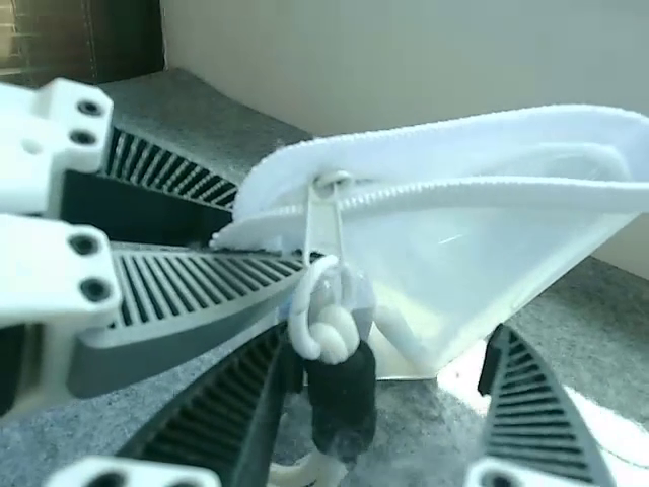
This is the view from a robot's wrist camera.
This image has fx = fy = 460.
nearer the camera, pixel (x=490, y=69) or pixel (x=616, y=455): Pixel (x=616, y=455)
pixel (x=500, y=91) depth from viewpoint: 17.3 in
estimated 3D distance, pixel (x=441, y=462) to pixel (x=586, y=453): 7.6 in
proximity winner pixel (x=562, y=353) vs pixel (x=191, y=137): Pixel (x=562, y=353)
foreground pick, pixel (x=586, y=453) vs pixel (x=441, y=462): Pixel (x=586, y=453)
line length pixel (x=500, y=91) to pixel (x=616, y=455): 12.6 in
pixel (x=490, y=69) / pixel (x=562, y=353) distance: 10.5 in
